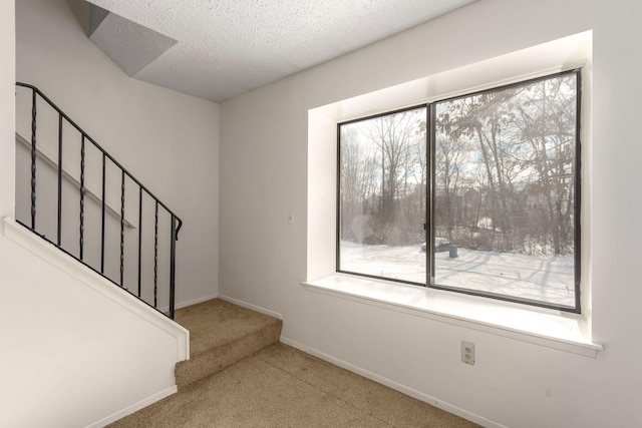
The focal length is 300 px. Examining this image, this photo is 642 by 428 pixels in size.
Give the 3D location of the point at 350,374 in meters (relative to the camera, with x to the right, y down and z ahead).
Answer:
(0.23, 1.26, 2.33)

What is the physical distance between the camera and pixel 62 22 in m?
2.46

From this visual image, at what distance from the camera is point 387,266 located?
2688 millimetres

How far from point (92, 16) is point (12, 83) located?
4.81ft

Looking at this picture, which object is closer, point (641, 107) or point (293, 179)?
point (641, 107)

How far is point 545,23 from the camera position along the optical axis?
1619 millimetres

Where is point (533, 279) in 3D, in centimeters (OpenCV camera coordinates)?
(141, 43, 198)

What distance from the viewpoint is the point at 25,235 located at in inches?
58.9

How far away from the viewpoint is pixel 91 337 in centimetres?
174

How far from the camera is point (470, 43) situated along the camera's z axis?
6.03ft

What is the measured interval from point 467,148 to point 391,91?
0.72 meters

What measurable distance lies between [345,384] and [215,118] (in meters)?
3.10

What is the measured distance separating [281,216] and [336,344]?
4.15ft

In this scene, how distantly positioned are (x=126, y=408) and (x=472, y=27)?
10.6 ft

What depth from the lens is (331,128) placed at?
2965 millimetres

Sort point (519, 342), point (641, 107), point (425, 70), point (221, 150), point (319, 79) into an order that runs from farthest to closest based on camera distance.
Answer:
point (221, 150) → point (319, 79) → point (425, 70) → point (519, 342) → point (641, 107)

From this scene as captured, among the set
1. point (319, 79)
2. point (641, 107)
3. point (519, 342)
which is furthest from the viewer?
point (319, 79)

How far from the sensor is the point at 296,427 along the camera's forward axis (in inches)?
70.0

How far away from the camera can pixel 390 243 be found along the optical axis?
267 centimetres

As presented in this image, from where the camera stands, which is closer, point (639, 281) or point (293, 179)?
point (639, 281)

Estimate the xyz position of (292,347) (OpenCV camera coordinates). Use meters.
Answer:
(-0.27, 1.24, 2.77)

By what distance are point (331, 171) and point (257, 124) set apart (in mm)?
946

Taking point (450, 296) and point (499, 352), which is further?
point (450, 296)
